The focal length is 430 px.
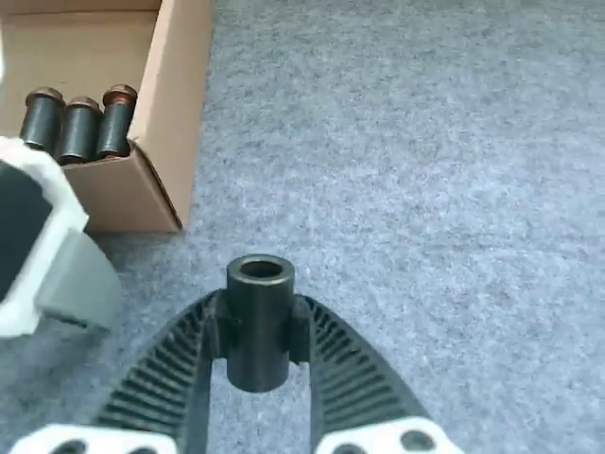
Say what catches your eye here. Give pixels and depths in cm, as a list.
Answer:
- black sleeve (260, 317): 11.5 cm

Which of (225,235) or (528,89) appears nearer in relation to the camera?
(225,235)

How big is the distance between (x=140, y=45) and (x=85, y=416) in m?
0.257

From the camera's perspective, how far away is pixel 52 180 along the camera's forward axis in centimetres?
11.8

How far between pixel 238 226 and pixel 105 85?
0.134 meters

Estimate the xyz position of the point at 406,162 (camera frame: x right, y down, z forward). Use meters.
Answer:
(0.051, -0.034, 0.225)

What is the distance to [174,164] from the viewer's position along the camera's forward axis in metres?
0.191

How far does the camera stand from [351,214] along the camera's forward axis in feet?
0.689

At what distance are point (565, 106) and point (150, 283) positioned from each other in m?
0.244

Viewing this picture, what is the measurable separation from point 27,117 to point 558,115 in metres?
0.277

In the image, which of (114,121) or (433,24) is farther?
(433,24)

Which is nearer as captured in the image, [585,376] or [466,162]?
[585,376]

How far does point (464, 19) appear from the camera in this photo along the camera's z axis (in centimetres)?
28.8

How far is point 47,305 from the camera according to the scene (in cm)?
12.0

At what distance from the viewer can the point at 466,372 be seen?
0.561 feet

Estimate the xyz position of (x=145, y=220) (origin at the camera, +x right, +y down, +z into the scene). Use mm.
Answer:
(-75, -3, 197)

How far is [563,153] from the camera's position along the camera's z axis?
0.745ft

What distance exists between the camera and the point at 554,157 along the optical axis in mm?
226
